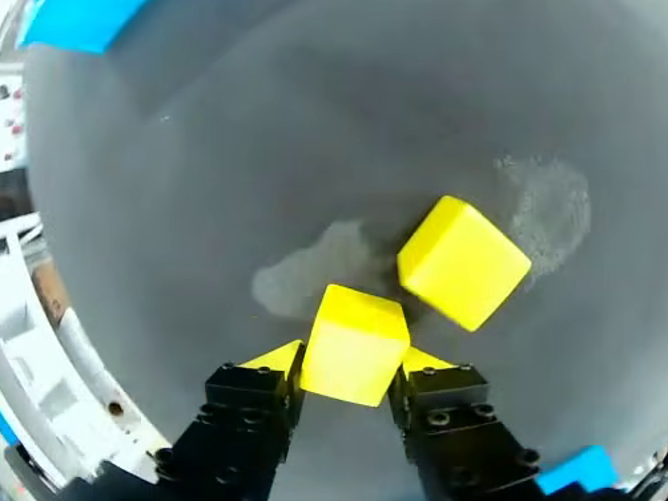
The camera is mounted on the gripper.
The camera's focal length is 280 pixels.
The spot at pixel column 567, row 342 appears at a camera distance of 10.4 centimeters.
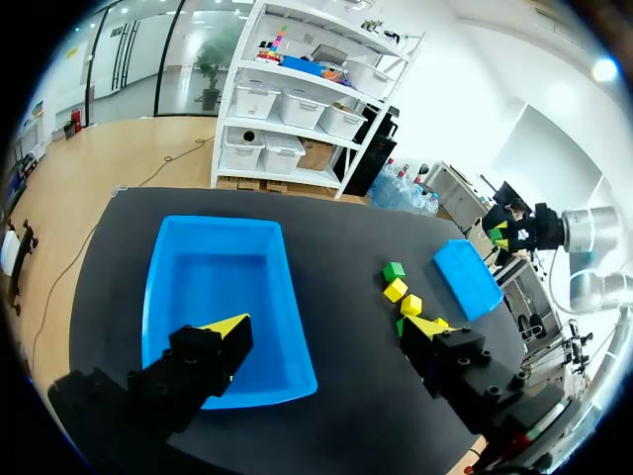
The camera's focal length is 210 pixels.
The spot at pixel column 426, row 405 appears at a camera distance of 24.4 centimeters.
